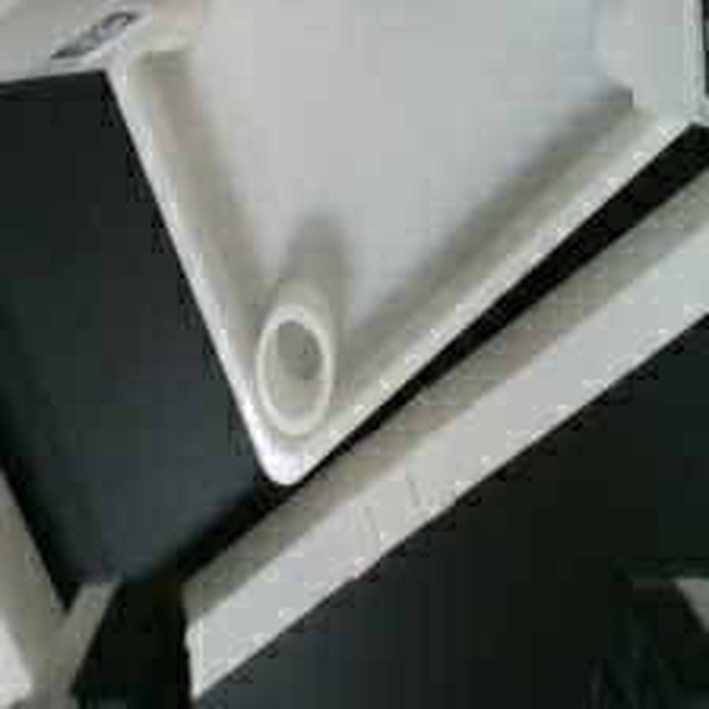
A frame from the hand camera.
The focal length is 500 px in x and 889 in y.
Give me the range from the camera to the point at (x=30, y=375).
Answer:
244 mm.
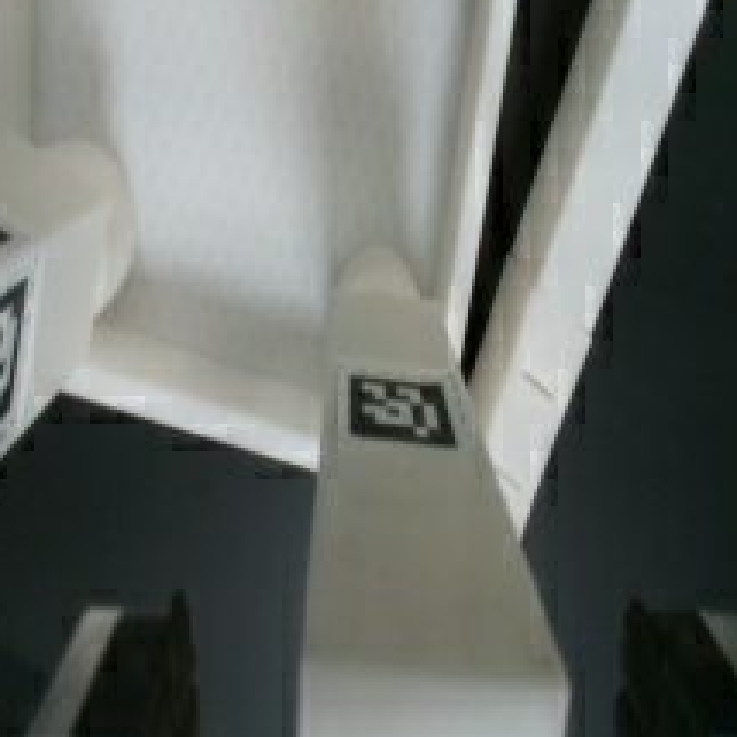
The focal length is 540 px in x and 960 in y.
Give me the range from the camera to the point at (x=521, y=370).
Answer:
177 mm.
